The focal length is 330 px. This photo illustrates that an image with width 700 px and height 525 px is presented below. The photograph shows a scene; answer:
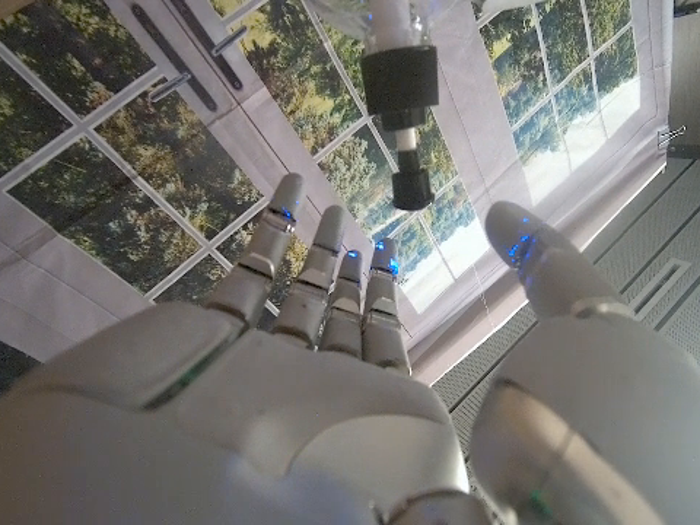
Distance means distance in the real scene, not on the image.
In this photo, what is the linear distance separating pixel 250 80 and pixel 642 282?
66.77 inches

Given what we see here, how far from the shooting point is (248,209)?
555 millimetres

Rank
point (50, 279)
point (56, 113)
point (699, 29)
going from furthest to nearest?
point (699, 29)
point (50, 279)
point (56, 113)

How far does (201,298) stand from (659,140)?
121.3cm

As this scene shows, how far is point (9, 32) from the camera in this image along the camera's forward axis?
0.42 m

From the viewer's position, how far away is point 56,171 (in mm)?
469

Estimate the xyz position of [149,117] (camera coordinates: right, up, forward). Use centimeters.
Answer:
(-25.9, 17.6, 47.8)

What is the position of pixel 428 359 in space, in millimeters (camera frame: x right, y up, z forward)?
(194, -221, 776)

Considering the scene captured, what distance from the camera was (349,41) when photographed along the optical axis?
523 millimetres

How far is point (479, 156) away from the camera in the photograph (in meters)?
0.66

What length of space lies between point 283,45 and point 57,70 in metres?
0.26

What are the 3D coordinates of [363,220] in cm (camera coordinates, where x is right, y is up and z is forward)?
(3.0, 7.2, 62.4)

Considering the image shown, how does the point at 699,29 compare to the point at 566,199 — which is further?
the point at 699,29

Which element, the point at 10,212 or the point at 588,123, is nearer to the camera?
the point at 10,212

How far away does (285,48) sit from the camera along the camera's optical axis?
0.50 metres

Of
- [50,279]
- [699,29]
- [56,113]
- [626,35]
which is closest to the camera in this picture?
[56,113]

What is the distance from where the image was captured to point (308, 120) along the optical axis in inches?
21.23

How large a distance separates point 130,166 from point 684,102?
2.52 metres

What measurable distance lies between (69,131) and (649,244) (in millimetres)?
2025

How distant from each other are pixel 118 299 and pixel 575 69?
3.128 feet

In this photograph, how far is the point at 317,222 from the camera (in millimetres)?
596

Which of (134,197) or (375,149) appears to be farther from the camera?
(375,149)

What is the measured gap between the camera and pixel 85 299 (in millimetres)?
525
